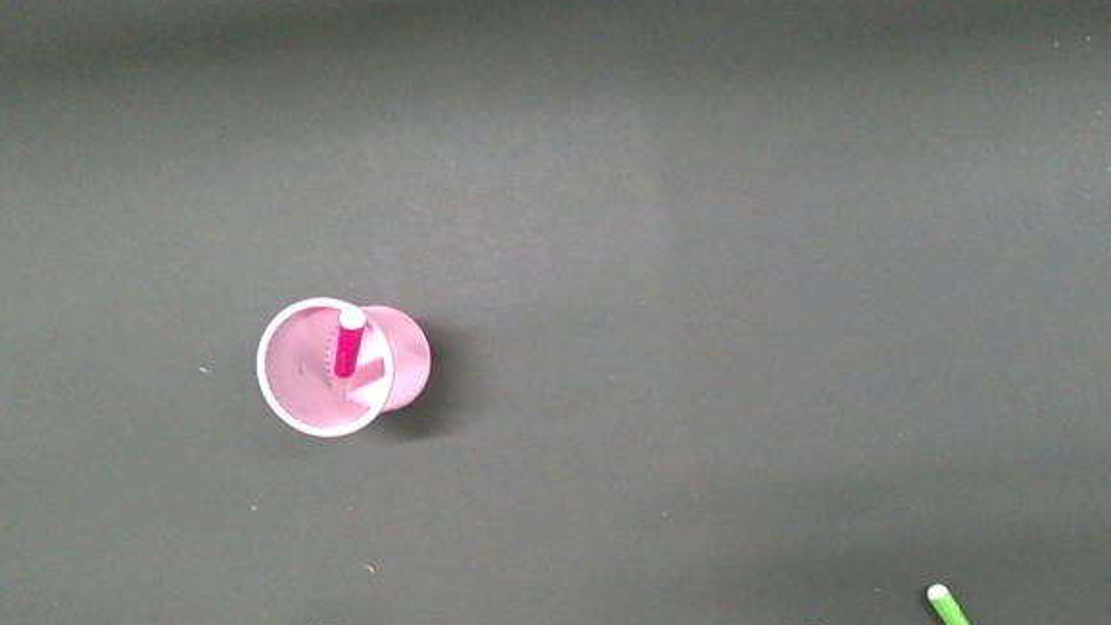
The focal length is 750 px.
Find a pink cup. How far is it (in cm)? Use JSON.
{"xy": [327, 405], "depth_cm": 52.8}
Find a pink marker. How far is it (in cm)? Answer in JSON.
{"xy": [352, 321], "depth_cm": 46.4}
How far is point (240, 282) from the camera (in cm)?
57.0
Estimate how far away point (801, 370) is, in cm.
55.8
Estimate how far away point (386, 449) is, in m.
0.58
